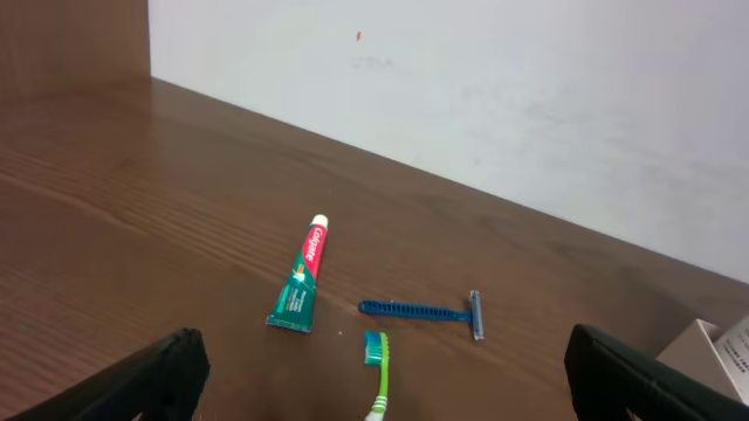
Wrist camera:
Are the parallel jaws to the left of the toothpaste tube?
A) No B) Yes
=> A
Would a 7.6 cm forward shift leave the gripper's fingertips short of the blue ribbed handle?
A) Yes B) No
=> A
